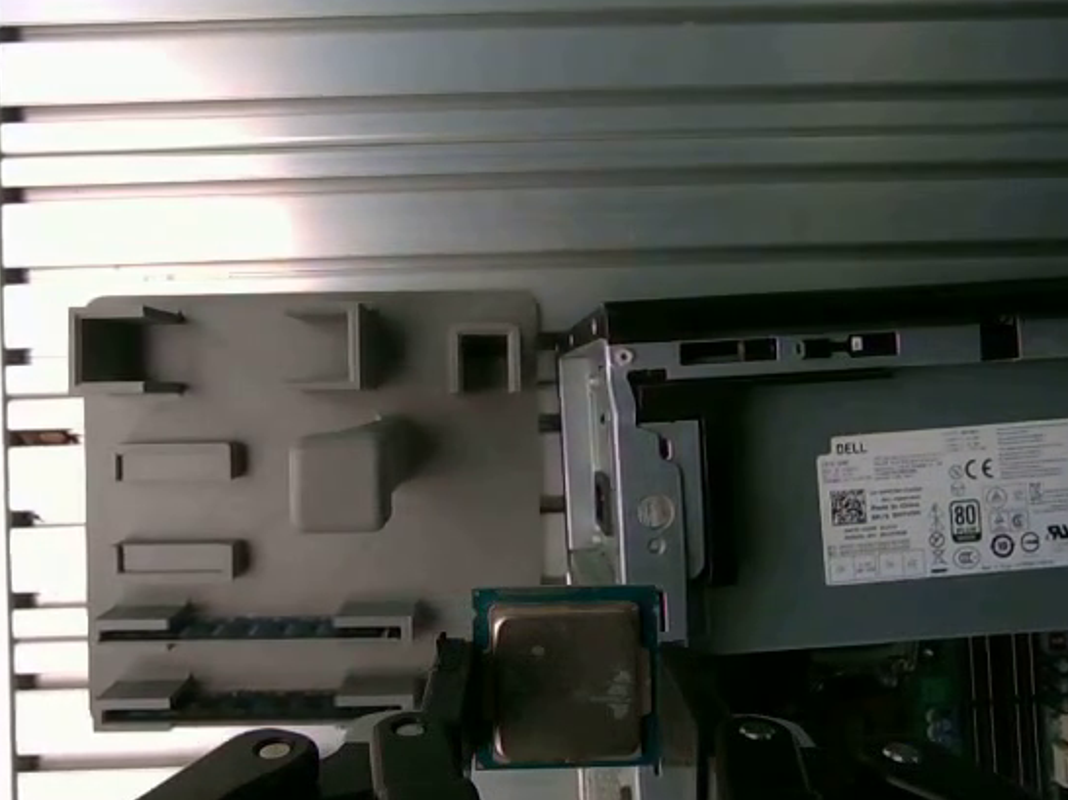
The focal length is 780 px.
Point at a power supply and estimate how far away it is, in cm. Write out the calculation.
Location: (902, 523)
Edge pixels: (845, 291), (863, 643)
Size in the image = √((863 - 845)² + (643 - 291)²) = 352 px
Physical size ≈ 10.1 cm
Depth = focal length × physical size / size in the image = 780 × 10.1 / 352 = 22.4 cm
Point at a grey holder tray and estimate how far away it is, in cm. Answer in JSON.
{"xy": [315, 486], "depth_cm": 23.2}
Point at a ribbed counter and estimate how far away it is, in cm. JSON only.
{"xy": [572, 90], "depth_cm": 38.0}
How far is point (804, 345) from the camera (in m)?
0.211
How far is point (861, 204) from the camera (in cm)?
38.0
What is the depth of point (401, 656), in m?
0.370
